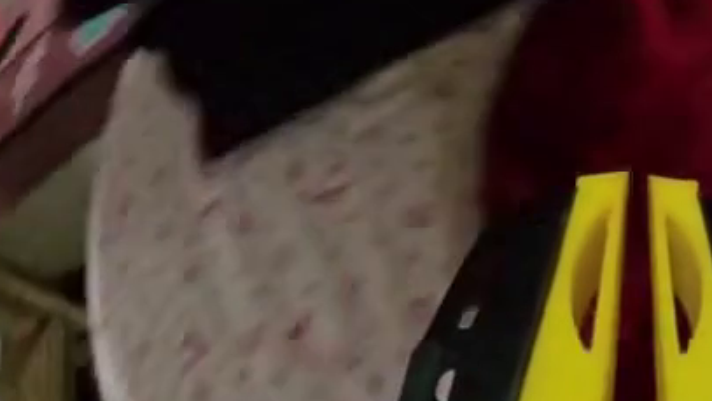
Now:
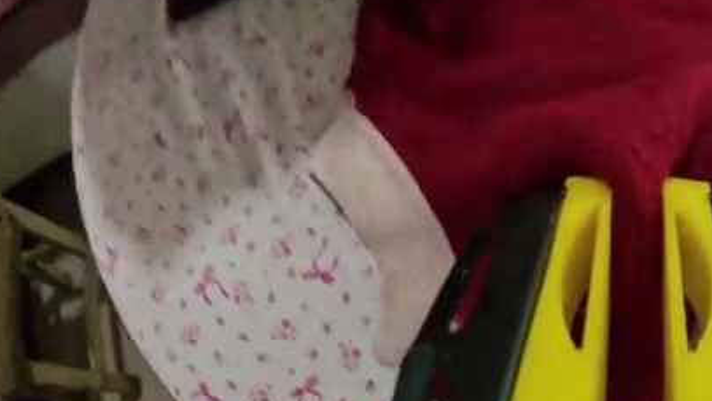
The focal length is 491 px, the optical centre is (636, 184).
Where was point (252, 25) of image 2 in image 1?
[323, 169]
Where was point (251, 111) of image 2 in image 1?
[331, 311]
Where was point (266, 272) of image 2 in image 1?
out of view
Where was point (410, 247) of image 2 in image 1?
out of view
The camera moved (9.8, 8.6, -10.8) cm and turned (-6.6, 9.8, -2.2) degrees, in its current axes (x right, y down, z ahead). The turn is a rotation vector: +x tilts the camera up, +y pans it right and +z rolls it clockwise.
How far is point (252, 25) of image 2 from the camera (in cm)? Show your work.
Same point in image 1: (323, 169)
Lens distortion: too large to triangulate
Depth ≈ 31.4 cm
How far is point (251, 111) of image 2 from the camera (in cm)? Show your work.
Same point in image 1: (331, 311)
Lens distortion: too large to triangulate
Depth ≈ 29.3 cm
